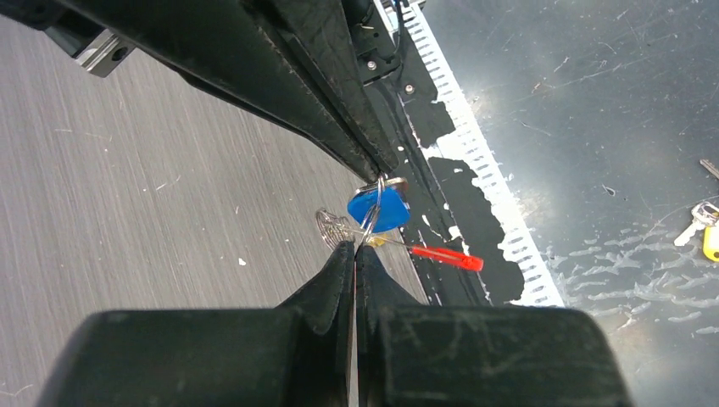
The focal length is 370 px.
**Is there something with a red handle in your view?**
Yes, there is.

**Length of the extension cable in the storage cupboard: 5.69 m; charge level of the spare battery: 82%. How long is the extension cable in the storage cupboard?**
The extension cable in the storage cupboard is 5.69 m long.

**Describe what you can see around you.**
My dark gripper jaws are at the bottom of the view, and another black robotic arm reaches in from above, with a metal ring and a bright blue item between us. Below are a wood-grained surface and a scuffed dark grey one, with a worn black and white strip between them. A red-handled tool lies near the middle, and some keys rest at the right edge.

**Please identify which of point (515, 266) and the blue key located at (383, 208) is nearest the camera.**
blue key located at (383, 208)

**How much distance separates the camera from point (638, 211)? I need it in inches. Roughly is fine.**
15

